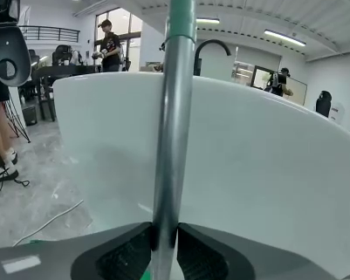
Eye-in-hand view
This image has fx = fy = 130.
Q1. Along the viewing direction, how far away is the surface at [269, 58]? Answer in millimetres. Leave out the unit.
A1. 3972

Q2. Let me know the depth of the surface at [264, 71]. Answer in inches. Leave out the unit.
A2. 164.1

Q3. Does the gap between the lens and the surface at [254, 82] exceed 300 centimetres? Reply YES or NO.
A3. YES.

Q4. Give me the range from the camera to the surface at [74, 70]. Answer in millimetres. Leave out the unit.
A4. 1692

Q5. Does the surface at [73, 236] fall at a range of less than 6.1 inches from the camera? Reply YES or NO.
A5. NO.

